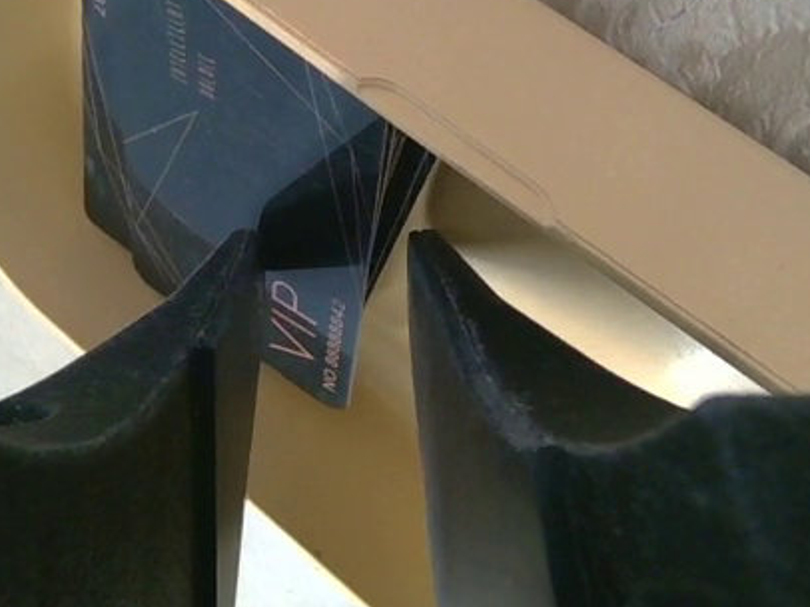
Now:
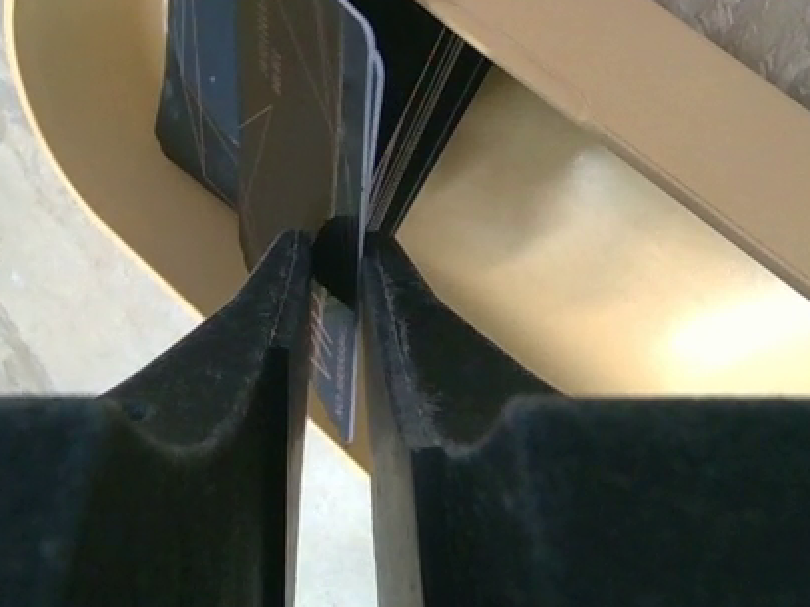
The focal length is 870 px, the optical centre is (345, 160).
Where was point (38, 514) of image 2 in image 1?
on the gripper
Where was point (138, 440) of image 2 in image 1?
on the gripper
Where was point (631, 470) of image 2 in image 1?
on the gripper
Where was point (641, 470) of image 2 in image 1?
on the gripper
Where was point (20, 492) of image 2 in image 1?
on the gripper
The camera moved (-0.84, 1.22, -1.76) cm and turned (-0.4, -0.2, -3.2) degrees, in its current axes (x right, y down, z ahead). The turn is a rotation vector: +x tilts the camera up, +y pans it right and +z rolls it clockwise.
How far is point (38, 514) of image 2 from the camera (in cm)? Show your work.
Match in image 1: it moves with the camera, so can't triangulate
Depth by eye ~ 3.2 cm
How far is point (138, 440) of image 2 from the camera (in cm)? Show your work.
Match in image 1: it moves with the camera, so can't triangulate
Depth by eye ~ 4.1 cm
